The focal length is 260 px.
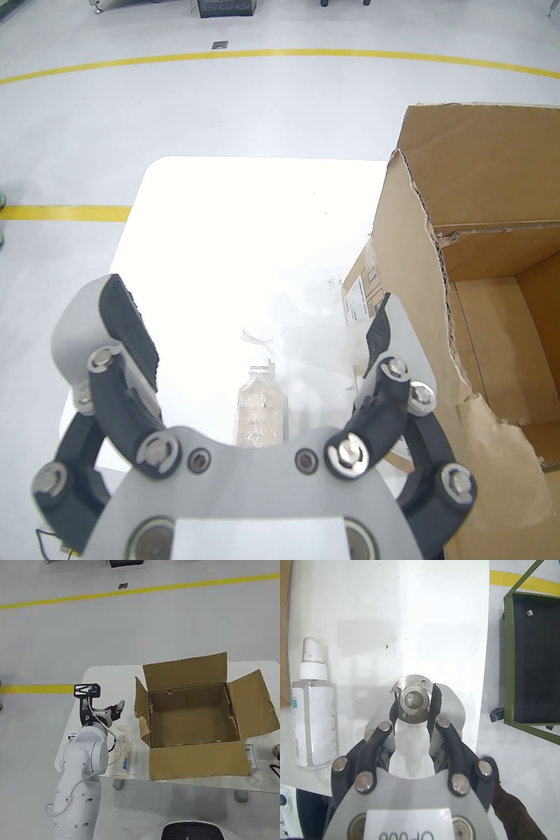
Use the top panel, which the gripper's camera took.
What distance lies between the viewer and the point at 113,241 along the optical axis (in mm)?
1140

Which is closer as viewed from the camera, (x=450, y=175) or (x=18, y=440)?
(x=450, y=175)

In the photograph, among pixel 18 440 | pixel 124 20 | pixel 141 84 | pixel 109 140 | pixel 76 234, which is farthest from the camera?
pixel 124 20

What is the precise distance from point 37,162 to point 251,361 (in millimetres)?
1912

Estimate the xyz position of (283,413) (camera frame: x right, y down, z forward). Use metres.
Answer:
(0.005, 0.189, 0.354)

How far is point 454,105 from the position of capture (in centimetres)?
21.0

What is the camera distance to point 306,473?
0.066 meters

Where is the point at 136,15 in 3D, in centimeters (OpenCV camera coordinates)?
(-131.5, -246.8, 205.8)

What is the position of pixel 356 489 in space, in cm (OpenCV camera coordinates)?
(2.0, 5.6, 6.6)

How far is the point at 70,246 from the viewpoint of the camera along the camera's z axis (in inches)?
44.17

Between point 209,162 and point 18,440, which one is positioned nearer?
point 209,162

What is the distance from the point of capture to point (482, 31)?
2.052m

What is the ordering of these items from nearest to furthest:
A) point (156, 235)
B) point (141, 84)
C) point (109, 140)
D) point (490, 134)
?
point (490, 134) → point (156, 235) → point (109, 140) → point (141, 84)

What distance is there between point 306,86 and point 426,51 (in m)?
1.041

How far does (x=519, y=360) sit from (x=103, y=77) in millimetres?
2647

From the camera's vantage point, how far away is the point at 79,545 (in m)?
0.059

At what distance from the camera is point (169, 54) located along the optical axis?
1.772 metres

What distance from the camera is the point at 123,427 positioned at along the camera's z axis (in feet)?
0.214

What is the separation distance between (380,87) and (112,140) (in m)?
1.729

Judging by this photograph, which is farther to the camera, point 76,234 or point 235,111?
point 235,111

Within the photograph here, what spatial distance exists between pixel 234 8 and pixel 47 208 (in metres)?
2.211

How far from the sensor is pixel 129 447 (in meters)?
0.064

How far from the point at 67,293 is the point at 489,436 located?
1398 mm
